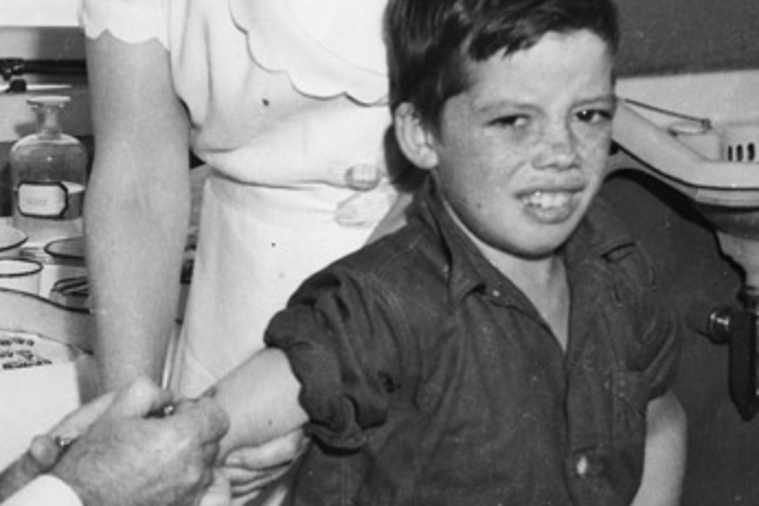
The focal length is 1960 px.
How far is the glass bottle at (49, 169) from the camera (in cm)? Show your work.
Endpoints: (44, 95), (44, 243)
Actual size ≈ 27.9 cm
Size in the image = 243 - 95 = 148 px
Depth = focal length * actual size / size in the image = 1960 * 27.9 / 148 = 369.5 cm
